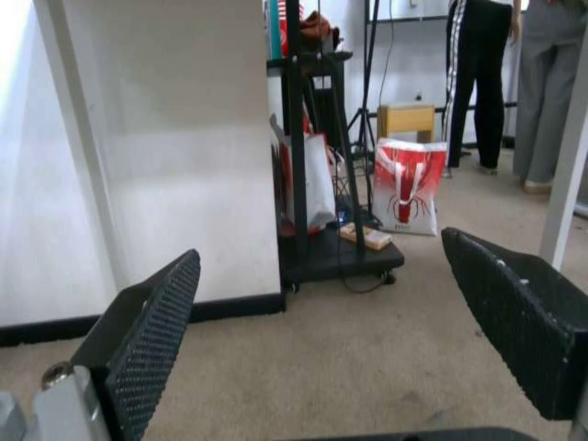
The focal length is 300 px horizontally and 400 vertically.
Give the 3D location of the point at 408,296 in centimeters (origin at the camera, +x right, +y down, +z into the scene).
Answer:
(36.5, 17.0, 97.5)

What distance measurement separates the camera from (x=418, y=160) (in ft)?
4.245

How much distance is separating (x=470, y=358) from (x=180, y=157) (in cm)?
83.3

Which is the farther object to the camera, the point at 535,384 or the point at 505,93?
the point at 505,93

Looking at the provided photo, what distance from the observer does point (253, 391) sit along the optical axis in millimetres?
691

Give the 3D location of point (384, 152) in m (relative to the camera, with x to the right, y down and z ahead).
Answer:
(0.400, -0.254, 1.354)

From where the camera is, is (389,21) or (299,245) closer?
(299,245)

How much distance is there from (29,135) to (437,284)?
1234 mm

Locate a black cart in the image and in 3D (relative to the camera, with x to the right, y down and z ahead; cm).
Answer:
(334, 251), at (13.8, 6.6, 108.1)

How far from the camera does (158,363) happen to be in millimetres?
86

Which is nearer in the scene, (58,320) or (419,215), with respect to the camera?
(58,320)

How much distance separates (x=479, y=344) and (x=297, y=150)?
2.122 feet

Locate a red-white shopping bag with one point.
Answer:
[407,186]

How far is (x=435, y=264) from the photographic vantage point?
3.729 feet

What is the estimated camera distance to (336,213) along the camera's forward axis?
127.8 centimetres

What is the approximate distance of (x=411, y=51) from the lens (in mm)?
2768

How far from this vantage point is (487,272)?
0.305ft

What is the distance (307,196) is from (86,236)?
68.3cm

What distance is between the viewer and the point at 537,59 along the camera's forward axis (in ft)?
5.623
